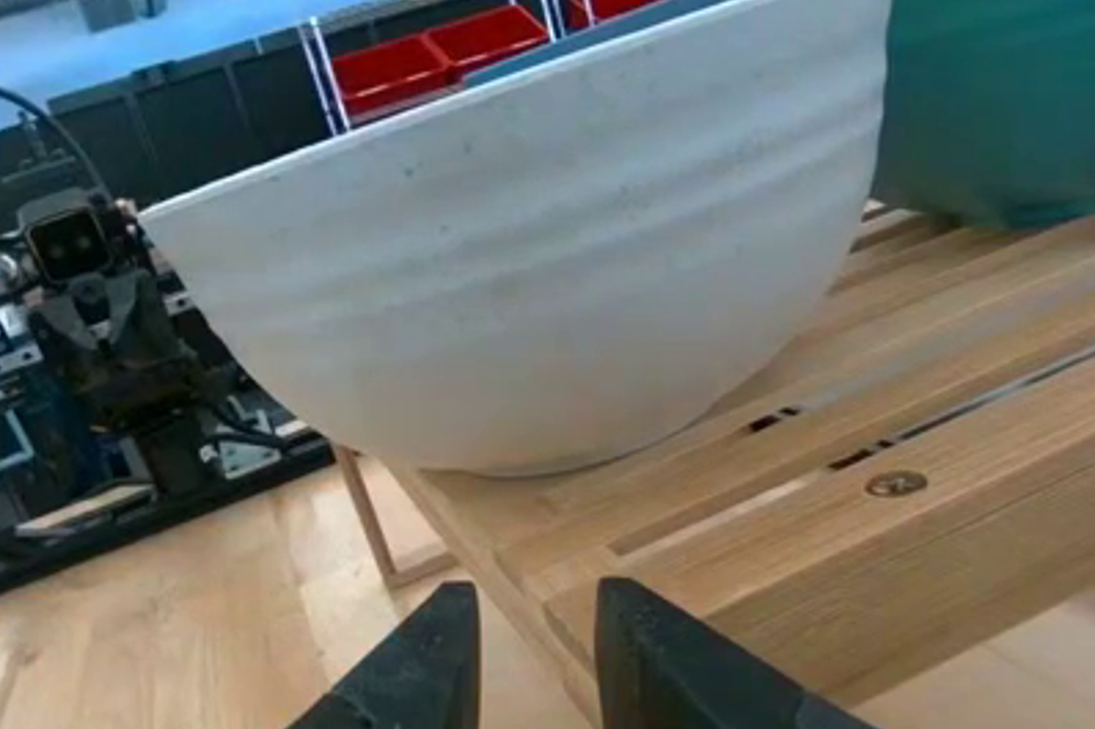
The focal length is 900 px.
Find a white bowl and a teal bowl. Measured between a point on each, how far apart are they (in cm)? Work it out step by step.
White bowl: at (502, 279), depth: about 12.7 cm
Teal bowl: at (1088, 72), depth: about 18.5 cm
Difference in the image plane: about 13.8 cm
Depth difference = 18.5 - 12.7 = 5.8 cm
Distance = sqrt(difference in the image plane^2 + depth difference^2) = sqrt(13.8^2 + 5.8^2) = 15.0 cm
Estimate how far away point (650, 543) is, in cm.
14.0
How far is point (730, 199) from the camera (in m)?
0.127
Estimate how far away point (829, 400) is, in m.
0.164
